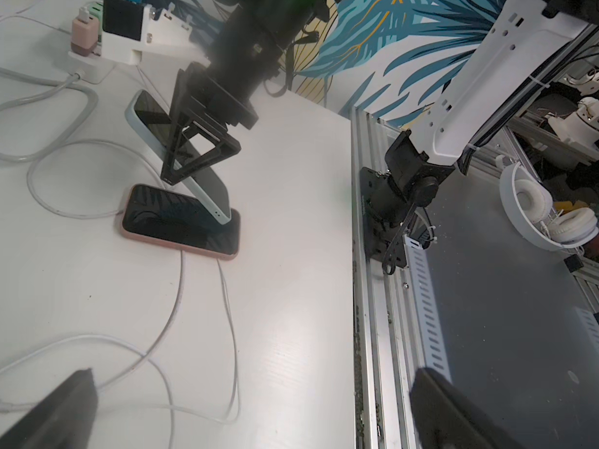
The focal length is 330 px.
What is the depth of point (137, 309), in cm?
35.0
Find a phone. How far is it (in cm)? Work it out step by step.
Location: (167, 219)
Edge pixels: (125, 208), (239, 234)
Size in the image = sqrt((239 - 125)^2 + (234 - 208)^2) = 117 px
Physical size ≈ 14.7 cm
Distance from the camera = focal length * physical size / size in the image = 330 * 14.7 / 117 = 41.5 cm
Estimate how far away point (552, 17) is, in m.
0.323
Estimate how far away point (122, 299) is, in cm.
35.1
